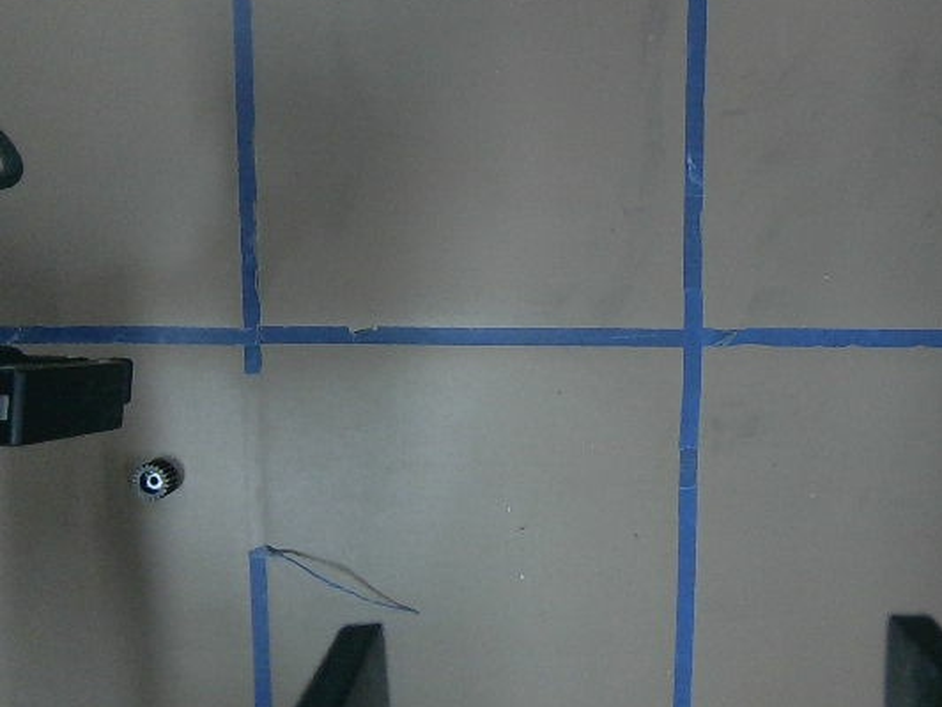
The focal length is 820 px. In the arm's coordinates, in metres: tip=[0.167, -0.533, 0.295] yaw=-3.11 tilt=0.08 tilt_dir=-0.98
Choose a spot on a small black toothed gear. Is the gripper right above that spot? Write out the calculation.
Small black toothed gear: at (160, 475)
Going straight down, the gripper lands at: (617, 422)
Error right in the picture ≈ -0.260 m
Error up in the picture ≈ -0.026 m
Picture right, in the arm's axes = (cos(yaw), sin(yaw)) = (cos(-3.11), sin(-3.11)) = (-1.000, -0.032)
Picture up, in the arm's axes = (-sin(yaw), cos(yaw)) = (0.032, -1.000)
Move = error right * picture right + error up * picture up = -0.260 * (-1.000, -0.032) + (-0.026) * (0.032, -1.000) = (0.259, 0.034) m
Goal = tip + move = (0.167, -0.533) + (0.259, 0.034) = (0.426, -0.499) m
Distance to move = sqrt(0.259^2 + 0.034^2) = 0.261 m
Lined up (within 0.02 m)? 0.261 >= 0.02, so no
